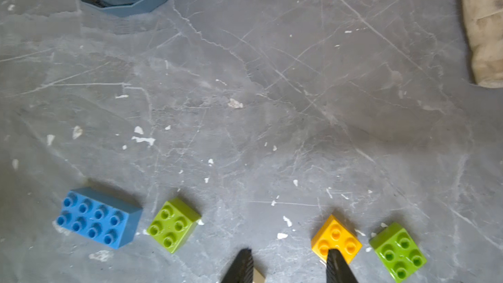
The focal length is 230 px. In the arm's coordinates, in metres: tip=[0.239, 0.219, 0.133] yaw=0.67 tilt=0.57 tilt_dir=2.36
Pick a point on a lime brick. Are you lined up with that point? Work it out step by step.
Lime brick: pixel (394, 246)
Spot straight below the gripper: (296, 199)
Gap right in the image: about 0.086 m
Gap up in the image: about -0.032 m
Image right, in the arm's axes = (cos(yaw), sin(yaw)) = (cos(0.67), sin(0.67)) = (0.784, 0.621)
Image up, in the arm's axes = (-sin(yaw), cos(yaw)) = (-0.621, 0.784)
Move = gap right * image right + gap up * image up = 0.086 * (0.784, 0.621) + (-0.032) * (-0.621, 0.784) = (0.087, 0.028) m
Target = tip + move = (0.239, 0.219) + (0.087, 0.028) = (0.326, 0.247) m
Length of the move = sqrt(0.087^2 + 0.028^2) = 0.091 m
Lined up (within 0.02 m)? 0.091 >= 0.02, so no
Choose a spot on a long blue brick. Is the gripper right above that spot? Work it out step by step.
Long blue brick: pixel (96, 215)
Spot straight below the gripper: (296, 199)
Gap right in the image: about -0.182 m
Gap up in the image: about -0.012 m
Image right, in the arm's axes = (cos(yaw), sin(yaw)) = (cos(0.67), sin(0.67)) = (0.784, 0.621)
Image up, in the arm's axes = (-sin(yaw), cos(yaw)) = (-0.621, 0.784)
Move = gap right * image right + gap up * image up = -0.182 * (0.784, 0.621) + (-0.012) * (-0.621, 0.784) = (-0.135, -0.122) m
Target = tip + move = (0.239, 0.219) + (-0.135, -0.122) = (0.104, 0.097) m
Length of the move = sqrt((-0.135)^2 + (-0.122)^2) = 0.182 m
Lined up (within 0.02 m)? 0.182 >= 0.02, so no
